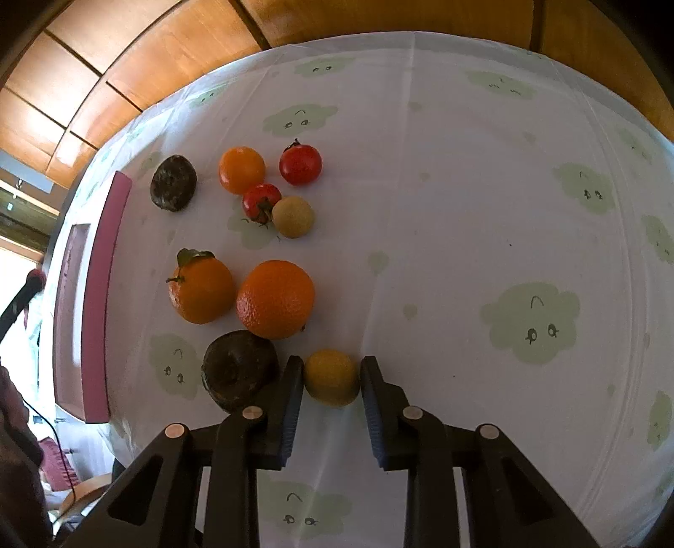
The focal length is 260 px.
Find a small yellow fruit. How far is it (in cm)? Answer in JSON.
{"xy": [332, 376], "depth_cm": 11.5}
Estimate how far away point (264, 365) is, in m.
0.123
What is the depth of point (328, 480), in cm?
11.7
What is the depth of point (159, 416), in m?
0.157
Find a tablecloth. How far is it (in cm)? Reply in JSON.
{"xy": [464, 210], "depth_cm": 13.1}
